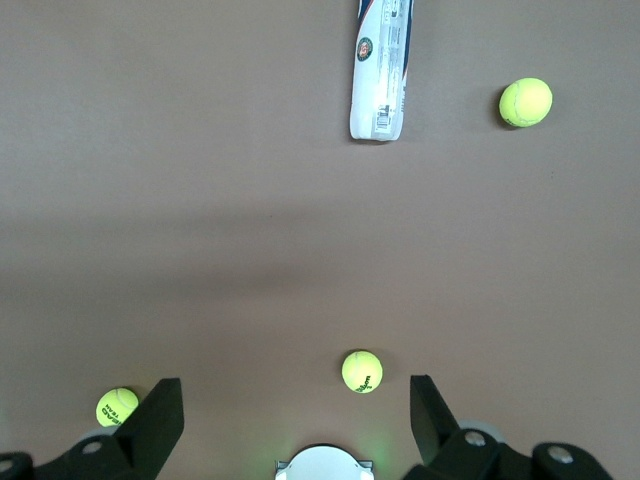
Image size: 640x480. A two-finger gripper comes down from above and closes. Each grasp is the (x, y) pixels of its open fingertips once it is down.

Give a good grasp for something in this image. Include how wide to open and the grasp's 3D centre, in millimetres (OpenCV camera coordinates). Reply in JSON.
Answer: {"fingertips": [[337, 371], [387, 367]], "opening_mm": 85, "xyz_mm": [67, 218, 658]}

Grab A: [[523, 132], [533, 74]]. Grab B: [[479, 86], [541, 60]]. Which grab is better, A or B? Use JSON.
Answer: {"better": "A", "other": "misses"}

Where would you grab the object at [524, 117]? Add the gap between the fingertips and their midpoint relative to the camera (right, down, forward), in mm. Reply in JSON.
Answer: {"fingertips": [[519, 72], [525, 133]], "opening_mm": 84, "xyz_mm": [287, -198, 551]}

